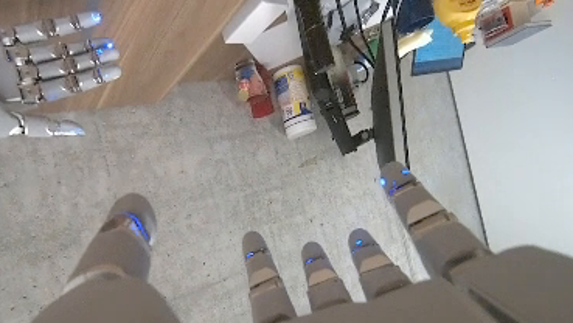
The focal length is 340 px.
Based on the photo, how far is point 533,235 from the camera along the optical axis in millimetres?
1992

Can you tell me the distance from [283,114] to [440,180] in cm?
112.0

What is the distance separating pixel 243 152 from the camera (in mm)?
1153

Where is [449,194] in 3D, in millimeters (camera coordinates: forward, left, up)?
(2000, -869, -183)

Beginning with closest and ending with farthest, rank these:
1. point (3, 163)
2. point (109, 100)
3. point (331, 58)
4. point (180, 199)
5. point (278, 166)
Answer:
point (331, 58) → point (3, 163) → point (109, 100) → point (180, 199) → point (278, 166)

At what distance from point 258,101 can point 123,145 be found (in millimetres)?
444

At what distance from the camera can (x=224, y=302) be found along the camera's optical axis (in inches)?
38.53

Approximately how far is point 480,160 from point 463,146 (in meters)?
0.118

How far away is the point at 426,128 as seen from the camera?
1.966m

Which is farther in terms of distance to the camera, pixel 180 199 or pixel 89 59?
pixel 180 199

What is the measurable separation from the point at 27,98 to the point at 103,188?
517mm

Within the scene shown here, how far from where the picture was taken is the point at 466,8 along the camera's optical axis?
0.805m

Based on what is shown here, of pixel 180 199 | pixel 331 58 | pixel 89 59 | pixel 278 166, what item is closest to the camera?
pixel 89 59

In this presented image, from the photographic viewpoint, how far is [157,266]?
87.5 cm

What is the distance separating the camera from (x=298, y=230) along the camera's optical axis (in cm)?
123.2

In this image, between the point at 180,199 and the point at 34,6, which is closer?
the point at 34,6

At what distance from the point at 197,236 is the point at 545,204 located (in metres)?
1.846

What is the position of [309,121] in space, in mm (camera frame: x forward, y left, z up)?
(1229, -71, 117)

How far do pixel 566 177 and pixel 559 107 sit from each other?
312mm

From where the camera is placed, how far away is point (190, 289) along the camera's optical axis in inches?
36.17

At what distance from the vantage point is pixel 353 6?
2.815 feet

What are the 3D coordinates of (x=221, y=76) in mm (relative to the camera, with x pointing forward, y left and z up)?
(1126, 215, 242)

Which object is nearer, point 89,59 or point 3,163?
point 89,59
